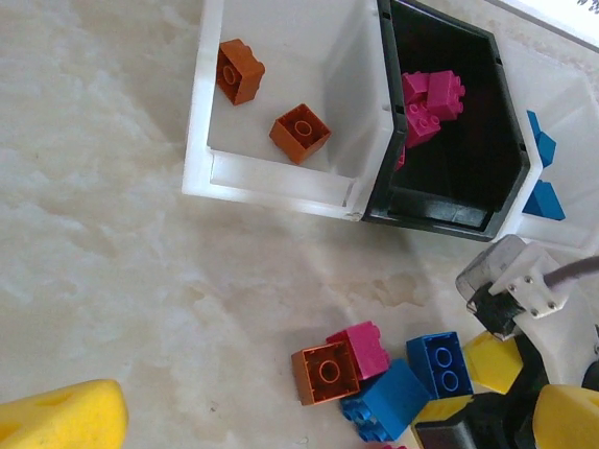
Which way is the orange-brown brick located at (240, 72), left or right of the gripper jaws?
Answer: left
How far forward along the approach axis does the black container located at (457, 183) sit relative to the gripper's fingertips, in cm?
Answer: 28.9 centimeters
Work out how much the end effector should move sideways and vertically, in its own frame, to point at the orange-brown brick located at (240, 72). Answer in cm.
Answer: left by 6.4 centimeters / up by 6.0 centimeters
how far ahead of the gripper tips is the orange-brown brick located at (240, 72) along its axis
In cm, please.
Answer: 24.6 centimeters
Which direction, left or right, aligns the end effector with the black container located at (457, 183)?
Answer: right
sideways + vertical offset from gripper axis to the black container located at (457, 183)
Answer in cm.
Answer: right by 11.4 centimeters / down by 3.2 centimeters
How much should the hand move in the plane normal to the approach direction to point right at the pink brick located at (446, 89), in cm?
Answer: right by 9.9 centimeters / up by 4.5 centimeters
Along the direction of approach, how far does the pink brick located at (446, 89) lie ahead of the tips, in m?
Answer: 0.310 meters
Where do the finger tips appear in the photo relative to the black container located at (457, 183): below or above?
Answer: below
